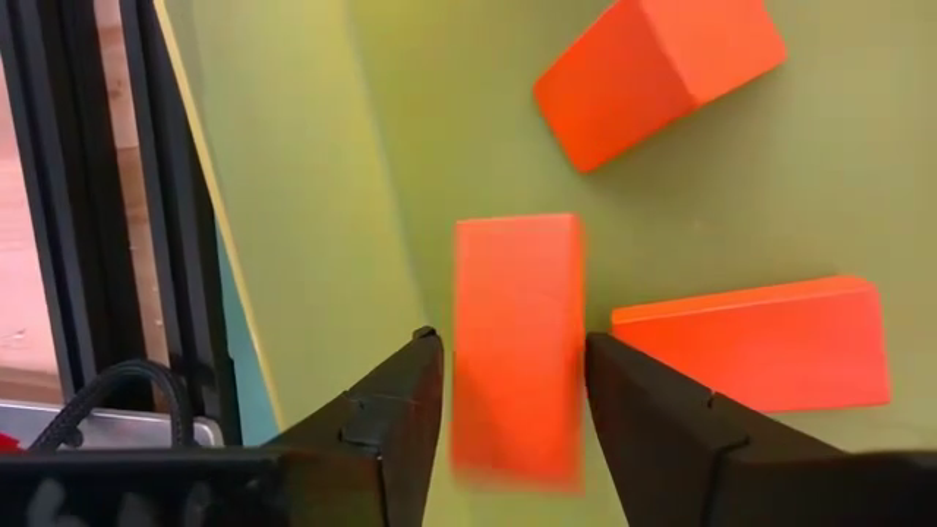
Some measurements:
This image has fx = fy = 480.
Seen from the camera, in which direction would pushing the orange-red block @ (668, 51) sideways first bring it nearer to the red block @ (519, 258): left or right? left
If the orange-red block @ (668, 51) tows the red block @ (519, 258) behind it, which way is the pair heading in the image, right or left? right
